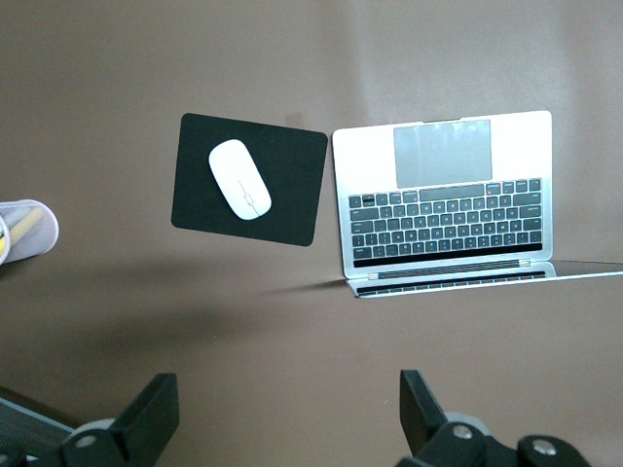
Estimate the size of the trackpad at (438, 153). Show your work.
Actual size ≈ 13.3 cm
Edges: (395, 157), (490, 149)
Apparent size = √((490 − 395)² + (157 − 149)²) = 95 px
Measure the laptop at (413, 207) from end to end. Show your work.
Actual size ≈ 30.1 cm
Edges: (339, 215), (551, 195)
Apparent size = √((551 − 339)² + (215 − 195)²) = 213 px
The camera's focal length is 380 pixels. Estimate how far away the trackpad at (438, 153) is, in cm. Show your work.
Distance = focal length × actual size ÷ apparent size = 380 × 13.3 ÷ 95 = 53.2 cm
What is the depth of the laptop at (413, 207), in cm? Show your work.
Distance = focal length × actual size ÷ apparent size = 380 × 30.1 ÷ 213 = 53.7 cm
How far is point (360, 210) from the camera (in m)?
0.53
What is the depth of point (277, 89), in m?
0.52
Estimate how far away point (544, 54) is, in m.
0.51
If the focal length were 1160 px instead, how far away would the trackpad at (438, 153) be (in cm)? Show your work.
Distance = focal length × actual size ÷ apparent size = 1160 × 13.3 ÷ 95 = 162.4 cm
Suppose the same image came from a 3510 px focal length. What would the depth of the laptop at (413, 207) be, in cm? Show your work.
Distance = focal length × actual size ÷ apparent size = 3510 × 30.1 ÷ 213 = 496.0 cm
